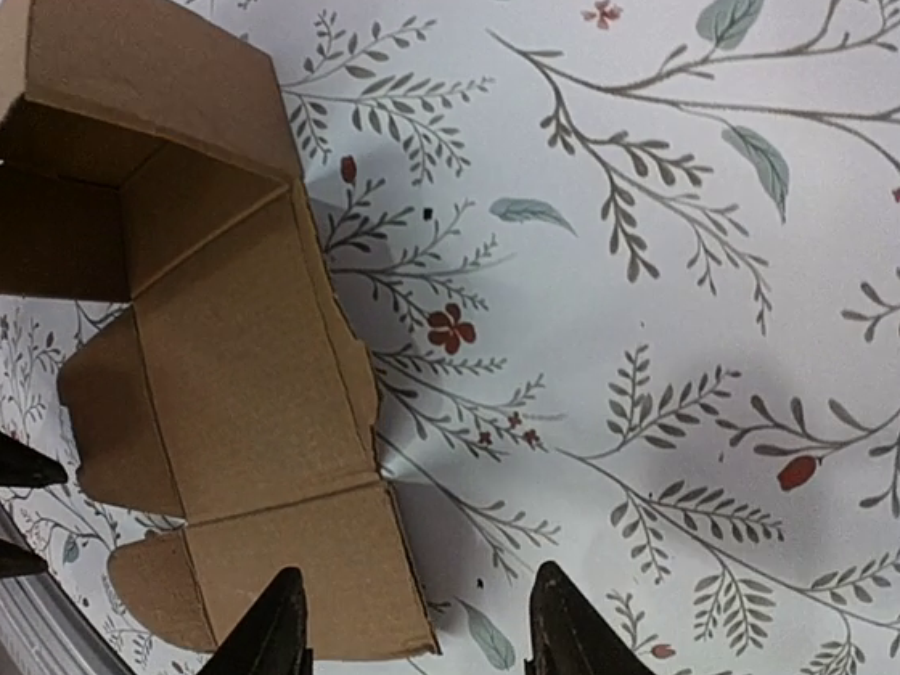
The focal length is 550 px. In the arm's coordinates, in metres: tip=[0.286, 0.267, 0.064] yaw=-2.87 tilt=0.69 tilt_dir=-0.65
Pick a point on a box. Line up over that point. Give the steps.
Box: pixel (113, 155)
Going straight down, the gripper lands at: (508, 514)
Gap right in the image ~ -0.161 m
Gap up in the image ~ 0.134 m
Image right, in the arm's axes = (cos(yaw), sin(yaw)) = (cos(-2.87), sin(-2.87)) = (-0.963, -0.268)
Image up, in the arm's axes = (-sin(yaw), cos(yaw)) = (0.268, -0.963)
Move = gap right * image right + gap up * image up = -0.161 * (-0.963, -0.268) + 0.134 * (0.268, -0.963) = (0.191, -0.086) m
Target = tip + move = (0.286, 0.267) + (0.191, -0.086) = (0.477, 0.181) m
Distance to move = sqrt(0.191**2 + (-0.086)**2) = 0.209 m
Lined up before the move (within 0.02 m)? 0.209 >= 0.02, so no
